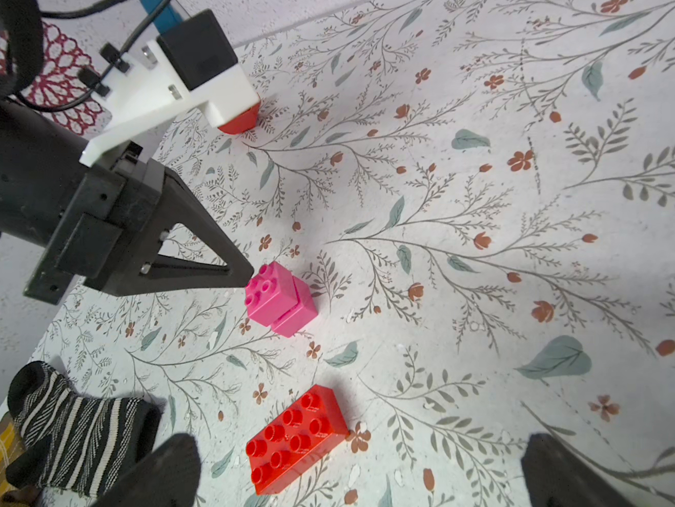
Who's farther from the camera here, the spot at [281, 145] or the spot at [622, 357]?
spot at [281, 145]

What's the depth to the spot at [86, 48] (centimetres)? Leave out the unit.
61.4

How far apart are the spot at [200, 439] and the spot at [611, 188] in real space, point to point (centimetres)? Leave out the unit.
33.8

